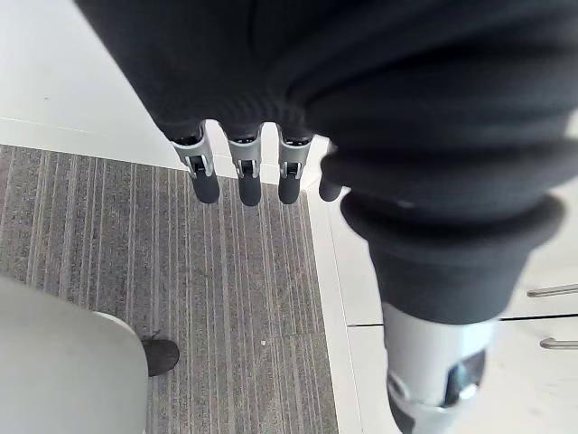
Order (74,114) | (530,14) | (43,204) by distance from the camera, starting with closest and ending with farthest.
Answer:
1. (530,14)
2. (74,114)
3. (43,204)

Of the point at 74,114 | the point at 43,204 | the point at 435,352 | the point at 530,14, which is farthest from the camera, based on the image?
the point at 43,204

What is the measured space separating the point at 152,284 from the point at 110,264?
0.086 metres

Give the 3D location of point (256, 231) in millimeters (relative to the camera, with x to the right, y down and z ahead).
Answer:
(-107, 14, 720)

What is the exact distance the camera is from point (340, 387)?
26.62 inches

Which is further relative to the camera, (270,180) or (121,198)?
(270,180)

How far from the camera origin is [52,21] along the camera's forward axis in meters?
0.297

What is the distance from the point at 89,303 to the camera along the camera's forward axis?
512 mm

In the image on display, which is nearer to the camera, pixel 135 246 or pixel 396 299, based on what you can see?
pixel 396 299

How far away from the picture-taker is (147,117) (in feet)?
1.531

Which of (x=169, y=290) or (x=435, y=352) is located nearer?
(x=435, y=352)

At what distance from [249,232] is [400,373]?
0.650 meters

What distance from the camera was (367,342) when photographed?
598mm

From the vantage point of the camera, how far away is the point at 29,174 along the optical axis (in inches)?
20.63

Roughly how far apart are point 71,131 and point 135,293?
1.055 ft

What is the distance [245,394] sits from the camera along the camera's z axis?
23.49 inches

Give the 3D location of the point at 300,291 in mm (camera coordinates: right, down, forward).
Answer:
(10, 176, 732)

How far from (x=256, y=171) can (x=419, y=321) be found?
13.8 centimetres

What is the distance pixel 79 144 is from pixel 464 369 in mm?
688

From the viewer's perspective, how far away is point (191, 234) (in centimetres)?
63.6

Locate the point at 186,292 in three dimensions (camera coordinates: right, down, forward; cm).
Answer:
(-24.0, 14.5, 59.6)

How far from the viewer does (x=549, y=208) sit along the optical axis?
2.36 inches
